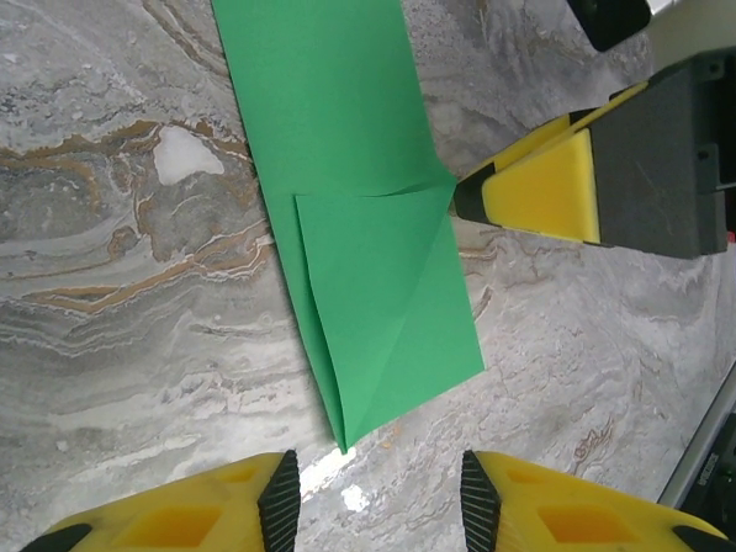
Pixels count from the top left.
In this image, how far are the gripper's fingertips from the green sheet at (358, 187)? Measure in mm. Number only.
Answer: 129
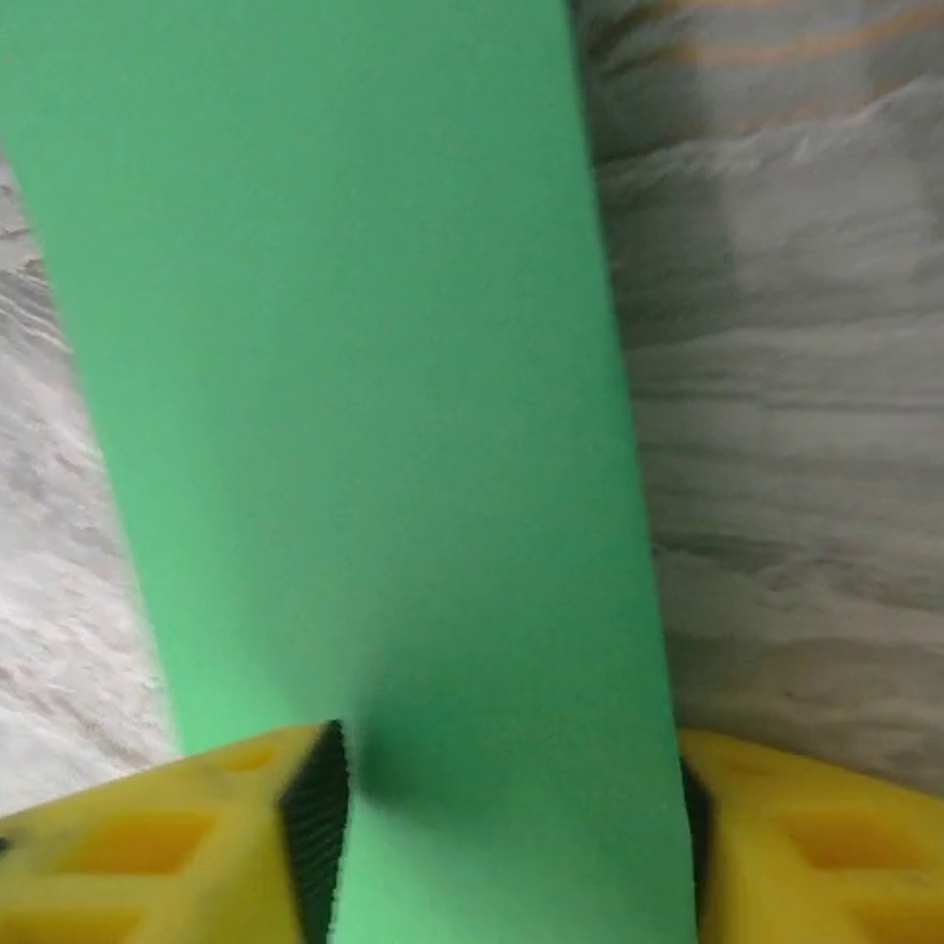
In this image, how far are the gripper's fingertips from the green sheet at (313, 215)? Measure in mm. Number only.
Answer: 66
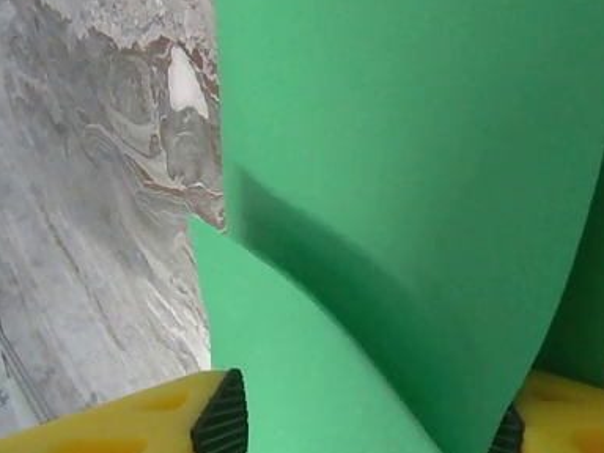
In this image, how far are the gripper's fingertips from the green paper sheet at (574, 351)? Measure in mm. Number only.
Answer: 32
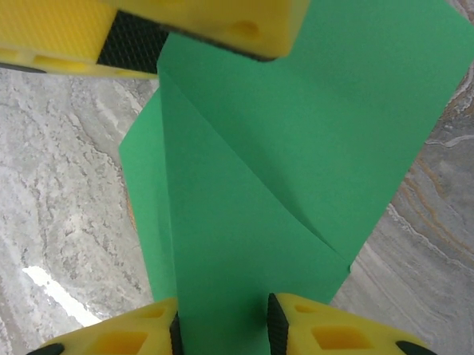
In this image, how far are the gripper's fingertips from the thin bright green paper sheet at (290, 153)? Measure in mm. Number only.
Answer: 57
